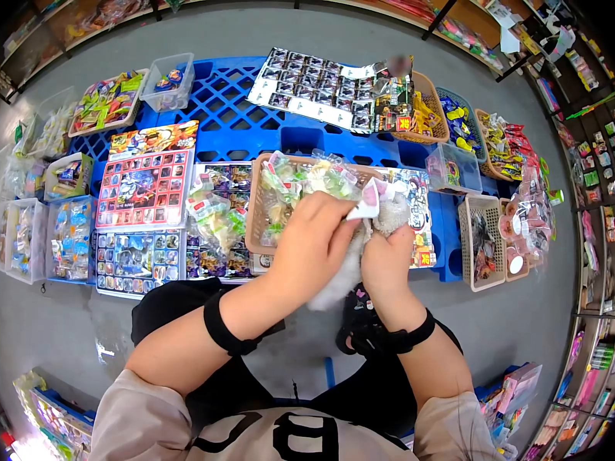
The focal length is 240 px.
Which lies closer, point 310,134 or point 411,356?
point 411,356

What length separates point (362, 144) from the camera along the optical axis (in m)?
0.728

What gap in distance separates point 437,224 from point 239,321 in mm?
731

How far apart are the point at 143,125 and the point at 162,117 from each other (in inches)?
2.87

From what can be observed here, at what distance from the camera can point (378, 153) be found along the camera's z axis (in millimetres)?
726

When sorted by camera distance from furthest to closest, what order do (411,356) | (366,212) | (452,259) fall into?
(452,259) > (411,356) > (366,212)

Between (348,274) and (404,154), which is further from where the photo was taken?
(404,154)

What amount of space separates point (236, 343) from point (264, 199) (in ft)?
1.450

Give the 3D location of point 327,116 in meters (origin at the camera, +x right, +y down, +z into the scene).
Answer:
(0.070, -0.376, 0.712)

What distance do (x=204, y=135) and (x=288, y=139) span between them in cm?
27.5

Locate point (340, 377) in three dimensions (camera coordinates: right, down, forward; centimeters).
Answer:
(11.5, 48.8, 67.5)

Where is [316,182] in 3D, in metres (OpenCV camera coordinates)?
(0.023, -0.113, 0.556)

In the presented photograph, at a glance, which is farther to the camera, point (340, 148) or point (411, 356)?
point (340, 148)

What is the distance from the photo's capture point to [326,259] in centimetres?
21.9

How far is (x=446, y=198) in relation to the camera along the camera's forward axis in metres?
0.740

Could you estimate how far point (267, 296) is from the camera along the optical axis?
230mm

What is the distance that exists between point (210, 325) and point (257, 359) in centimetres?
57.9

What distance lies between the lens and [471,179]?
2.517ft

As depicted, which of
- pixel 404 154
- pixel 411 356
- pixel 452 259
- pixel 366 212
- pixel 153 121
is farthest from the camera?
pixel 404 154

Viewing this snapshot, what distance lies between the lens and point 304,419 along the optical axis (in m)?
0.216

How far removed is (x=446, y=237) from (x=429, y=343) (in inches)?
23.95

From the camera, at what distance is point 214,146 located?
64.0 cm

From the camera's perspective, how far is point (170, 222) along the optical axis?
0.560 meters
